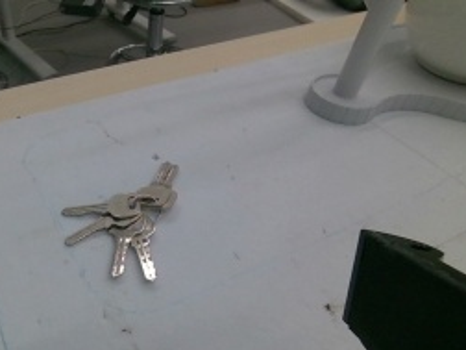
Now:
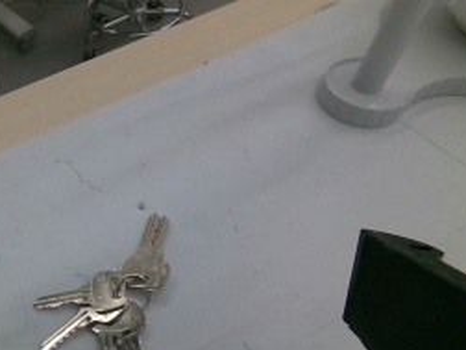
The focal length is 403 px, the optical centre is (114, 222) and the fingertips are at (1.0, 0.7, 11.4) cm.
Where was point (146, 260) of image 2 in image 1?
[158, 189]
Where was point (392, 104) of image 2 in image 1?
[364, 105]
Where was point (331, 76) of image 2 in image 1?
[317, 84]
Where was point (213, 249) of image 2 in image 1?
[213, 189]
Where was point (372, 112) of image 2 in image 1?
[348, 109]
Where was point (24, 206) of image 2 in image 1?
[59, 148]
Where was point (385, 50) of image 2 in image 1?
[356, 67]
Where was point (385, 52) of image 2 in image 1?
[356, 68]
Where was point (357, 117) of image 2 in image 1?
[336, 114]
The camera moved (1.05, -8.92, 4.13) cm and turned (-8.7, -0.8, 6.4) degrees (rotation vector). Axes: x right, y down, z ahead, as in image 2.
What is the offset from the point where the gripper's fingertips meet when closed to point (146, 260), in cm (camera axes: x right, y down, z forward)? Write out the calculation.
Same point in image 1: (158, 189)
Lens distortion: small
Corrected for the turn = (158, 189) rotated by (8.7, 0.8, -6.4) degrees = (157, 121)
Parallax in y = 121 − 260 = -139 px
Pixels from centre = 121 − 222 = -101 px
Depth = (focal length × move down − pixels from centre × move ahead) ÷ parallax = (403 × (-8.92) − (-101) × 4.13) ÷ (-139) = (-3594.76 − (-417.13)) ÷ (-139) = -3177.63 ÷ (-139) = 22.9 cm
Right of the camera = (x − centre x) × depth ÷ focal length = (146 − 114) × 22.9 ÷ 403 = 1.8 cm
Down from the camera = (y − centre y) × depth ÷ focal length = (260 − 222) × 22.9 ÷ 403 = 2.2 cm
From the fingertips = (right, down, depth) − fingertips = (1.8, 2.2, 22.9) − (1.0, 0.7, 11.4) = (0.8, 1.5, 11.5) cm
If I closed now, would that point be between the fingertips? no
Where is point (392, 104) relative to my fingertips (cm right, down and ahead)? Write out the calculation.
Same point in image 1: (364, 105)
Lens distortion: small
Corrected for the turn = (364, 105) rotated by (8.7, 0.8, -6.4) degrees = (369, 3)
Parallax in y = 3 − 104 = -101 px
Pixels from centre = 3 − 222 = -219 px
Depth = (focal length × move down − pixels from centre × move ahead) ÷ parallax = (403 × (-8.92) − (-219) × 4.13) ÷ (-101) = (-3594.76 − (-904.47)) ÷ (-101) = -2690.29 ÷ (-101) = 26.6 cm
Right of the camera ≈ 18.6 cm
Down from the camera ≈ -7.8 cm
From the fingertips = (right, down, depth) − fingertips = (18.6, -7.8, 26.6) − (1.0, 0.7, 11.4) = (17.6, -8.5, 15.2) cm
If I closed now, would that point be between the fingertips? no
